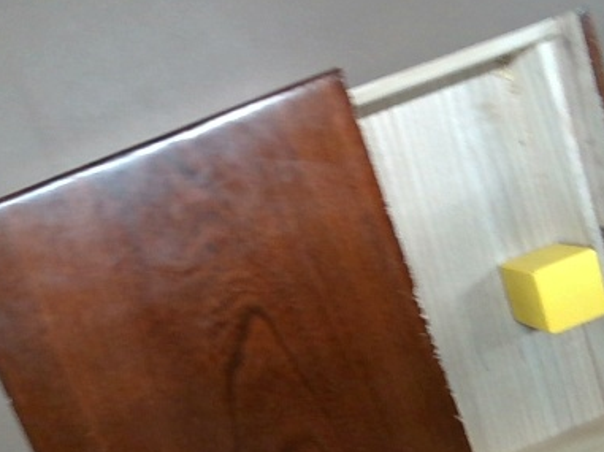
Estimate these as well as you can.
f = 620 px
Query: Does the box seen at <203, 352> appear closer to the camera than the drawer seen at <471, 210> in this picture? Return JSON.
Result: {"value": true}
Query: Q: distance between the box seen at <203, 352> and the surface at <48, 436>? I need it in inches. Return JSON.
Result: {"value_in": 4.2}
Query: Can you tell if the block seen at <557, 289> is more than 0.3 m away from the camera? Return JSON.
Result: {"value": true}
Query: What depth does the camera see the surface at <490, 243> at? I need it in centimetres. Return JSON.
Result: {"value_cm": 48.9}
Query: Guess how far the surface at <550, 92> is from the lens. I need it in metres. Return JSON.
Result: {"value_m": 0.454}
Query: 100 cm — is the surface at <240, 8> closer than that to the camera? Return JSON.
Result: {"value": true}
